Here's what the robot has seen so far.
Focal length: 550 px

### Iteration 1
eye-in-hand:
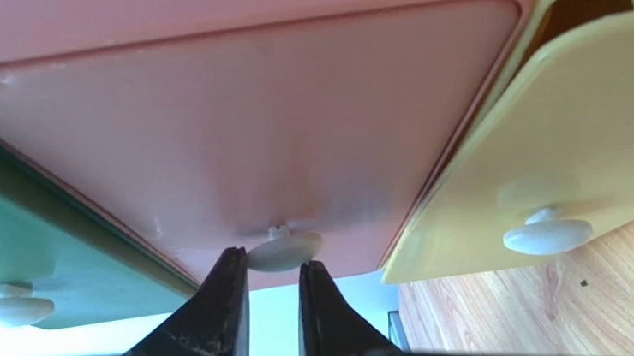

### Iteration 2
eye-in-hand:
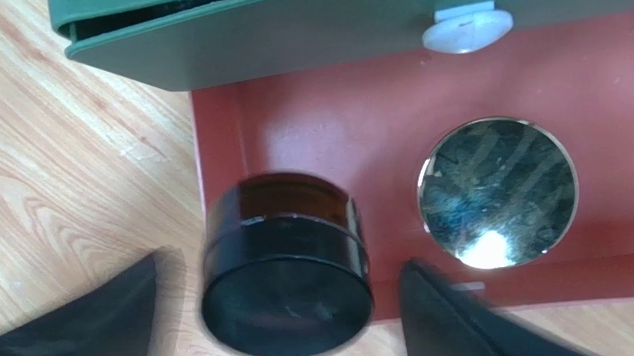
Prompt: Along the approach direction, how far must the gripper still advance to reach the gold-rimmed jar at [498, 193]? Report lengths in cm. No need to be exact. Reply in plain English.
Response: The axial distance from the jaws to the gold-rimmed jar at [498, 193] is 5 cm.

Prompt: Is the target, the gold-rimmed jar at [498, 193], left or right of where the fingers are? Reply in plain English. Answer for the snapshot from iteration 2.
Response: Horizontally, the gold-rimmed jar at [498, 193] is offset from the gripper to the right.

